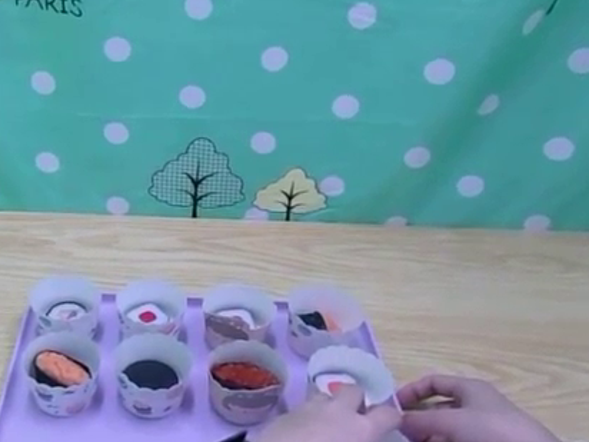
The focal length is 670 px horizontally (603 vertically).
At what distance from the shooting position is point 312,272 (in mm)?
685

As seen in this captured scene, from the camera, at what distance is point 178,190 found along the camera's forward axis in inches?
28.97

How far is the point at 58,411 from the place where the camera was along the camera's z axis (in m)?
0.49

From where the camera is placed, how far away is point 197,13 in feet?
2.06

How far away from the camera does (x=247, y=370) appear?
0.53 m

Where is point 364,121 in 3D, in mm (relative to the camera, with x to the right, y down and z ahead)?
(68, -113, 721)

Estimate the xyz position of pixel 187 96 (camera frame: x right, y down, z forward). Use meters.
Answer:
(-0.107, -0.142, 0.678)

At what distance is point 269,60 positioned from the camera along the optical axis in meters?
0.67

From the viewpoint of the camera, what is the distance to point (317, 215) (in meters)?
0.78

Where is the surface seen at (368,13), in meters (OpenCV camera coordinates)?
(0.067, -0.218, 0.665)

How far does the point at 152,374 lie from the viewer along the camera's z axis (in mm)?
523

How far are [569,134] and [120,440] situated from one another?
1.853 feet

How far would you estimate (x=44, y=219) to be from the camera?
0.71m
